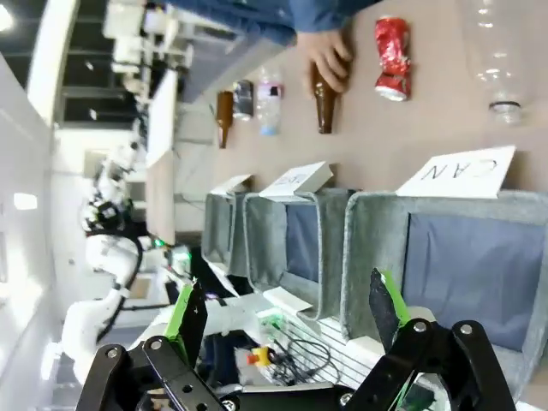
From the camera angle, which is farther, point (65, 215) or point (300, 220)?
point (65, 215)

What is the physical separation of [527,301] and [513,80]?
10.55 inches

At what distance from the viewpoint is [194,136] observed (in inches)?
116.87

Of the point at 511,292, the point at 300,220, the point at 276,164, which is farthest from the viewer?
the point at 276,164

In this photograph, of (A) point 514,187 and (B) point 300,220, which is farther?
(B) point 300,220

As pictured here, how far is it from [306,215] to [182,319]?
54.8cm

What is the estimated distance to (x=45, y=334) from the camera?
10.584ft

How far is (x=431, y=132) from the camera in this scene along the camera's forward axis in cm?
40.1

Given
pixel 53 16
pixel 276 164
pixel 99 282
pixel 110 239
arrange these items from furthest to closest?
pixel 99 282
pixel 53 16
pixel 110 239
pixel 276 164

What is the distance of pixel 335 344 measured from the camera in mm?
803

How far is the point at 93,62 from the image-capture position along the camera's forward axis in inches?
155.92

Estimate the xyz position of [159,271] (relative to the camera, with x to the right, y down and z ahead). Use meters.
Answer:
(-0.863, 0.452, 2.236)

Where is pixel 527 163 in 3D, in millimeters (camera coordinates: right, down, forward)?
(299, -56, 278)

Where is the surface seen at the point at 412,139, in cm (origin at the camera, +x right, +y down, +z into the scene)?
(20.8, -10.7, 43.2)

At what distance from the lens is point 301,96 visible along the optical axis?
0.671 metres

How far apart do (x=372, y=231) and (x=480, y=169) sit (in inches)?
7.76

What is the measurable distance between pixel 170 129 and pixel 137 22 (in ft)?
7.844

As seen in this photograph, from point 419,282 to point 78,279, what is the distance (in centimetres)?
535.2

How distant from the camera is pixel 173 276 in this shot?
2.090 metres

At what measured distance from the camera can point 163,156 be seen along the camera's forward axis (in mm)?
2116

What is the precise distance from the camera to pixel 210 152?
302.9 centimetres

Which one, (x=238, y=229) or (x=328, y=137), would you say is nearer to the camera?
(x=328, y=137)

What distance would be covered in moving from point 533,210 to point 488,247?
0.267 feet
